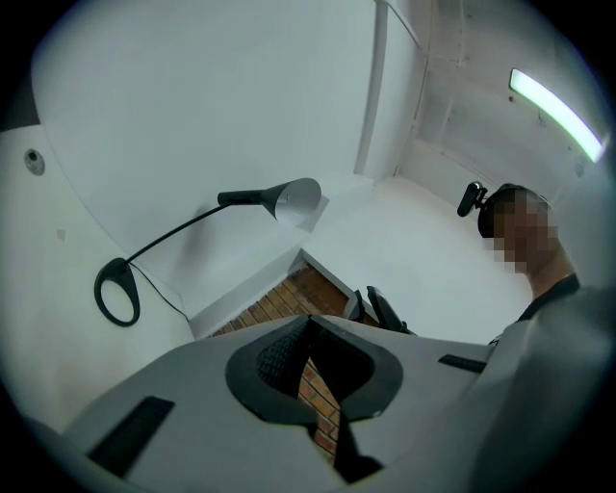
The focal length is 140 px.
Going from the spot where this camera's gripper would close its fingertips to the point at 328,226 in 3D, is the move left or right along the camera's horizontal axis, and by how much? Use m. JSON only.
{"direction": "right", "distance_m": 0.118}

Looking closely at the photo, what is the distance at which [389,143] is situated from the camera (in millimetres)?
968

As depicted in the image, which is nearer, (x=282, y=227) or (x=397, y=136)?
(x=282, y=227)

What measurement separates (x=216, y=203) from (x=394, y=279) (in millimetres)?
828

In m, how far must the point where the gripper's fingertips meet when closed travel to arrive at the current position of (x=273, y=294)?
0.67

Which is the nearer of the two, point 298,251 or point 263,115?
point 263,115

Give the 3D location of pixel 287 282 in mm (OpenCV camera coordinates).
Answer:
(-108, 205, 771)

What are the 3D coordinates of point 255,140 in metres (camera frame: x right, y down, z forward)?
(-0.172, -0.352, 0.408)

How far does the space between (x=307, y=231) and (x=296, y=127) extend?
48.2 centimetres

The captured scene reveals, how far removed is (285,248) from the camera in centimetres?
68.6

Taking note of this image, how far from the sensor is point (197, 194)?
1.249 feet

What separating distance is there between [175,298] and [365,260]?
0.89 metres

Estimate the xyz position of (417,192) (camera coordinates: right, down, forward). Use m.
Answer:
(1.135, -0.547, 1.236)

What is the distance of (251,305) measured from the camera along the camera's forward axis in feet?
2.22

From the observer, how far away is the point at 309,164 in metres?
0.64

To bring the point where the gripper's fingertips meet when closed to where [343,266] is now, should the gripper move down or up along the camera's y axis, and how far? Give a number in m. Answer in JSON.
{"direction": "down", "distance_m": 0.050}

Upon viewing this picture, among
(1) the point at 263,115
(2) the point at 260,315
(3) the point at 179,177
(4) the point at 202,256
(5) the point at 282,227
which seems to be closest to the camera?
(3) the point at 179,177

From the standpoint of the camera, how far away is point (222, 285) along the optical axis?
0.55 metres

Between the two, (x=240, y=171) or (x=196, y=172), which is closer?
(x=196, y=172)

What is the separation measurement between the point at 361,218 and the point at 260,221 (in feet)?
2.10

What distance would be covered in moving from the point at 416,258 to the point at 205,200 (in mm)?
1036

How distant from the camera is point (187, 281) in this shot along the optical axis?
50.5cm

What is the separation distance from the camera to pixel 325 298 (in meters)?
0.71

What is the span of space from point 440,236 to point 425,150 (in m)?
1.00

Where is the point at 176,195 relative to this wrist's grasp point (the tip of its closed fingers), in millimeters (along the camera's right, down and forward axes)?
(-397, -200, 223)

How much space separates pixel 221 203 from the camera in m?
0.38

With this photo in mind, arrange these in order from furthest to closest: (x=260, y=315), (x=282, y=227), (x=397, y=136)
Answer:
(x=397, y=136)
(x=282, y=227)
(x=260, y=315)
